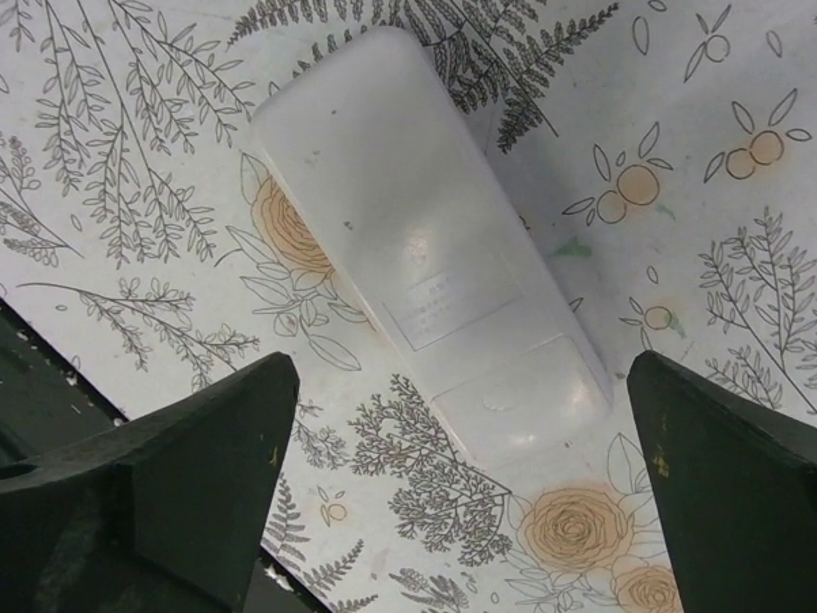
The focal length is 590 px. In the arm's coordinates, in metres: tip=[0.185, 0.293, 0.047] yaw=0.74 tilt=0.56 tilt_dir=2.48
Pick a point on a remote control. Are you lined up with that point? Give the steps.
Remote control: pixel (427, 280)
Going straight down, the gripper lands at: (472, 326)
Error right in the image ≈ -0.013 m
Error up in the image ≈ 0.014 m
Image right, in the arm's axes = (cos(yaw), sin(yaw)) = (cos(0.74), sin(0.74)) = (0.738, 0.674)
Image up, in the arm's axes = (-sin(yaw), cos(yaw)) = (-0.674, 0.738)
Move = error right × image right + error up × image up = -0.013 × (0.738, 0.674) + 0.014 × (-0.674, 0.738) = (-0.019, 0.002) m
New position = tip + move = (0.185, 0.293) + (-0.019, 0.002) = (0.166, 0.295) m
Distance to move = √((-0.019)² + 0.002²) = 0.019 m
Lined up (within 0.02 m)? 0.019 < 0.02, so yes
